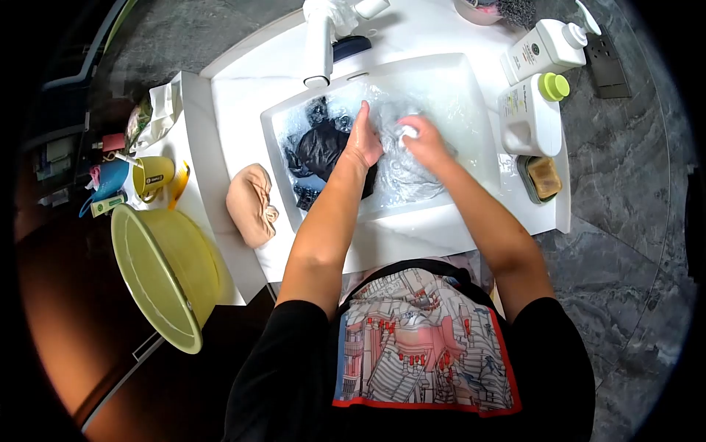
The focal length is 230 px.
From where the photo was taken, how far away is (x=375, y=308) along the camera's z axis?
0.276 meters

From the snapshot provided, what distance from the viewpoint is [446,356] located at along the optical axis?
17.7 centimetres

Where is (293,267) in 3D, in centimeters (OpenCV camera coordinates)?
(-9.7, 6.2, 31.8)

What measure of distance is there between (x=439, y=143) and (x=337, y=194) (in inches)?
8.01

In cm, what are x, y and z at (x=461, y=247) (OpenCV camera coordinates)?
(23.8, 5.2, 49.4)

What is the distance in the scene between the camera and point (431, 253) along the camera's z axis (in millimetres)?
497

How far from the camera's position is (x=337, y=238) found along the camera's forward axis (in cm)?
34.8

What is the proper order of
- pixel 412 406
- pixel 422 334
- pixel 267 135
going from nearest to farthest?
pixel 412 406 → pixel 422 334 → pixel 267 135

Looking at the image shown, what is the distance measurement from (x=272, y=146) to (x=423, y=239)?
1.397 ft

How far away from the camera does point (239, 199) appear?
48.1cm

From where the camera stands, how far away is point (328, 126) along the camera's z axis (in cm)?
48.5

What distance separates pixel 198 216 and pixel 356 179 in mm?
393

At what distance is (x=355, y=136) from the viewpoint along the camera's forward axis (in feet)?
1.357

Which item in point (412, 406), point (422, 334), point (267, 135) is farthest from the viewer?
point (267, 135)

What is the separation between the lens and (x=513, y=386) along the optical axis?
0.127m

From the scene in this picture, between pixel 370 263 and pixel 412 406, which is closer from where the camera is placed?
pixel 412 406

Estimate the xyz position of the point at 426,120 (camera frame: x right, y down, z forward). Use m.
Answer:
(0.127, -0.200, 0.385)

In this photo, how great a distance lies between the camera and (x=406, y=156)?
45.6 centimetres

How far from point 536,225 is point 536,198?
63mm

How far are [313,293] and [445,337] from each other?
17.2cm

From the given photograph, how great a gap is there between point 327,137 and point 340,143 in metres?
0.034

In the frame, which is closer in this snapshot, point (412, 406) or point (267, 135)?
point (412, 406)
